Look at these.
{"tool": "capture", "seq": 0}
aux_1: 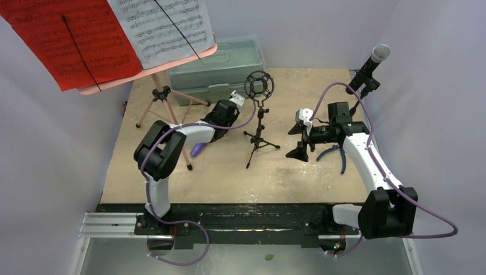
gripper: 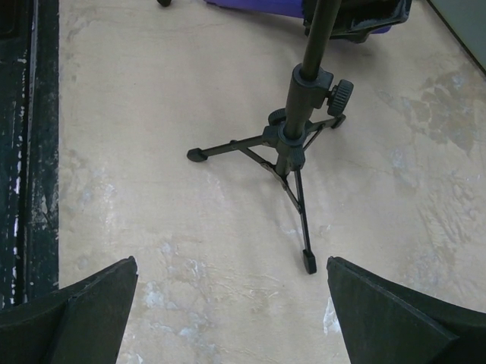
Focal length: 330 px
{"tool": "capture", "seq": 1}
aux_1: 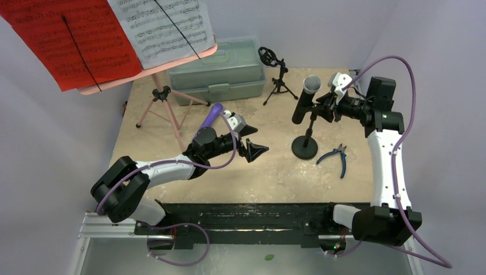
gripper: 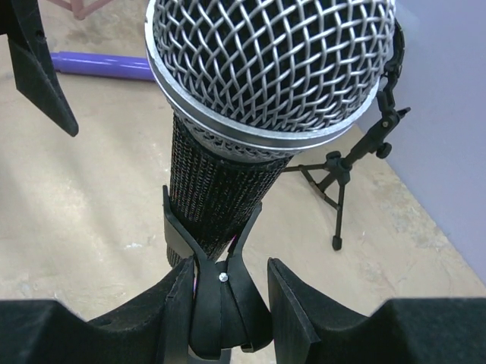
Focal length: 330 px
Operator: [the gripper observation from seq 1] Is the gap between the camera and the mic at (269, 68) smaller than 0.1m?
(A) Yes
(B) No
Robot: (A)
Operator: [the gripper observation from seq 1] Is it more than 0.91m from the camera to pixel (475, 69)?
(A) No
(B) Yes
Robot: (A)
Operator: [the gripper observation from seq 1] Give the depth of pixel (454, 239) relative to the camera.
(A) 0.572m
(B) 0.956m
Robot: (A)
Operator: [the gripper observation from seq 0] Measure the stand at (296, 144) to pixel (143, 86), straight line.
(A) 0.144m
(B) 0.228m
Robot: (B)
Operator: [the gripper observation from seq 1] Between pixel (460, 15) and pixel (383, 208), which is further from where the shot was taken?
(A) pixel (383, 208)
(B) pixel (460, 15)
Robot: (A)
